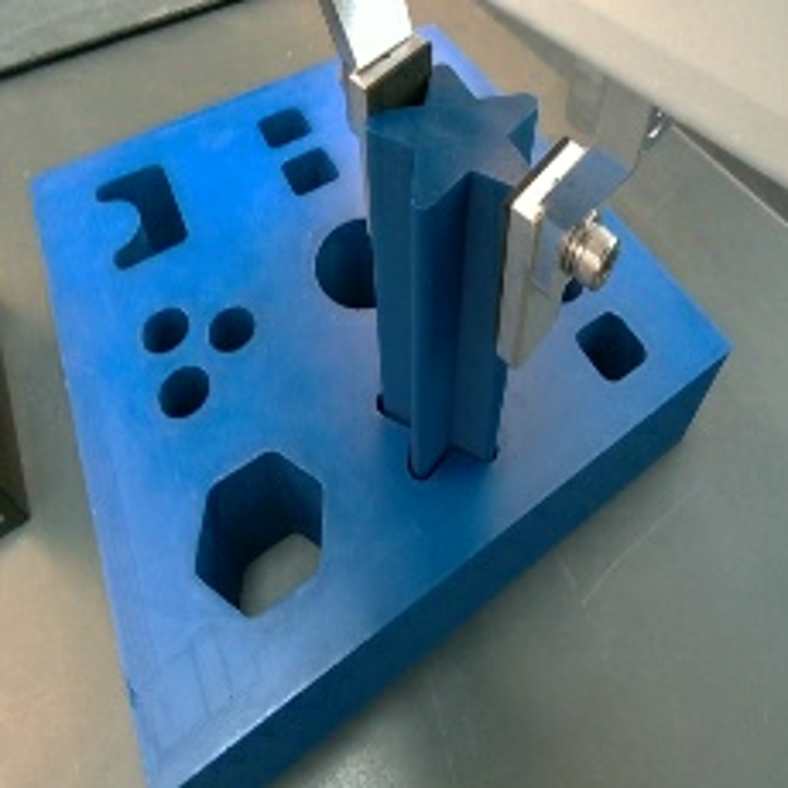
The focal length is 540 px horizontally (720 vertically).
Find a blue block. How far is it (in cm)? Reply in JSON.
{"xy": [224, 402], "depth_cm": 19.4}
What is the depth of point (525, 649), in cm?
20.5
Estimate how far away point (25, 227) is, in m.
0.306
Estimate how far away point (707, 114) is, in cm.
7.4
